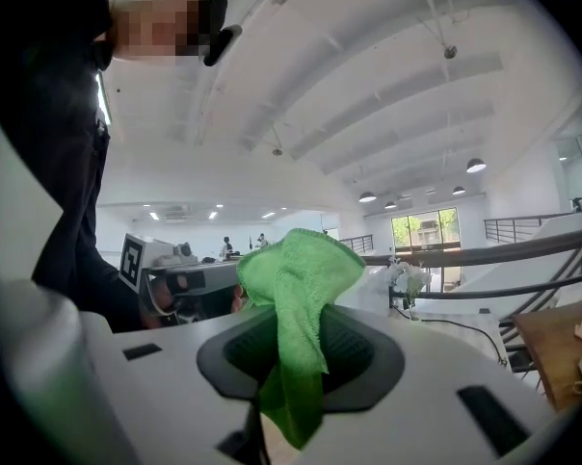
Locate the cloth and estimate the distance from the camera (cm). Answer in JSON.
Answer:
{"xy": [301, 277], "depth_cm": 9.7}

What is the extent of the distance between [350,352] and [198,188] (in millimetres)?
3132

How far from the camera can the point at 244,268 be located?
0.113 metres

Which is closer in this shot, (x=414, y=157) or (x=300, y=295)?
(x=300, y=295)

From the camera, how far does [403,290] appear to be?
347 mm

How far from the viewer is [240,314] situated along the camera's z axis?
0.270ft

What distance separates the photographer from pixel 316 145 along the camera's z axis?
314.3 centimetres

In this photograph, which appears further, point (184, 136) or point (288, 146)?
point (288, 146)

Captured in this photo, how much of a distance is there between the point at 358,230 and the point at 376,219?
99.5 cm

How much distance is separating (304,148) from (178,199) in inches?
118.35

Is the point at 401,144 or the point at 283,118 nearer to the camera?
the point at 283,118

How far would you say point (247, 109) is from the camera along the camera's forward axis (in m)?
2.033

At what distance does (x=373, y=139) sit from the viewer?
9.750 ft

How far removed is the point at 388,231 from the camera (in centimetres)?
530.4

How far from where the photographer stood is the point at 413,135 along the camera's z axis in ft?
8.052

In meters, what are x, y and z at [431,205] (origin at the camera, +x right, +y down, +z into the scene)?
(4.957, -0.977, 3.844)

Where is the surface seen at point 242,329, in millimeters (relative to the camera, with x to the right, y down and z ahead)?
(-26, 51, 66)

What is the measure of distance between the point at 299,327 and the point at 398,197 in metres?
6.338
